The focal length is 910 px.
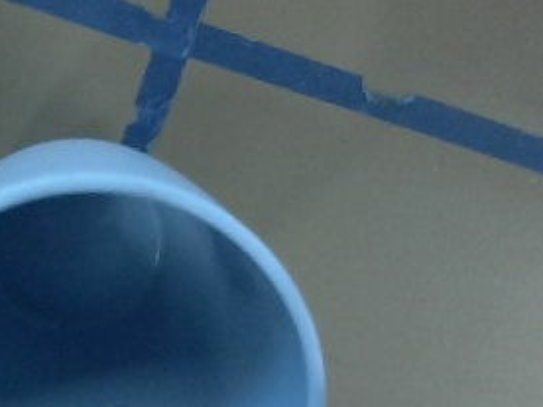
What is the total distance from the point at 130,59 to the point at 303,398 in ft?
0.365

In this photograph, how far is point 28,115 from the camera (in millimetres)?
235

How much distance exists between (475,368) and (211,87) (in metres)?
0.122

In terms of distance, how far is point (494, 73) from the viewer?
268 millimetres

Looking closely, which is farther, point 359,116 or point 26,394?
point 359,116

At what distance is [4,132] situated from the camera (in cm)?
23.4

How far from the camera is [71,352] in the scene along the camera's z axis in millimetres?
237

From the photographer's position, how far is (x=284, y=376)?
176mm

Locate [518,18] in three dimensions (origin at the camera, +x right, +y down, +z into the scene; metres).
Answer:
(0.069, -0.052, 0.265)

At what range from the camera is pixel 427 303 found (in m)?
0.283

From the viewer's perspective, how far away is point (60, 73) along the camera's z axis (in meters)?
0.234

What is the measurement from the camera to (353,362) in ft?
0.925

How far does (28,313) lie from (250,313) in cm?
7.7

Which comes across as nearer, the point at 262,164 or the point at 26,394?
the point at 26,394

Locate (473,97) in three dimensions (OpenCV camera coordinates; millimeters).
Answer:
(57, -31, 268)

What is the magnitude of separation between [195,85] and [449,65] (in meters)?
0.073

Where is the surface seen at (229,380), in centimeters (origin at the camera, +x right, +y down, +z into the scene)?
(-0.9, 3.8, 20.0)

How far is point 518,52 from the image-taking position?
0.268m

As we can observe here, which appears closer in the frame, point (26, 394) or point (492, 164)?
point (26, 394)

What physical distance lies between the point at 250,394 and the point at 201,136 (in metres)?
0.084

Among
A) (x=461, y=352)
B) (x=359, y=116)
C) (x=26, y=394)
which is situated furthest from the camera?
(x=461, y=352)

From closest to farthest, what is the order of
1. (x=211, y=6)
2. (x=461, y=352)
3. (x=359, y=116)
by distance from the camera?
1. (x=211, y=6)
2. (x=359, y=116)
3. (x=461, y=352)

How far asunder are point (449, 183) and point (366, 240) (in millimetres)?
29
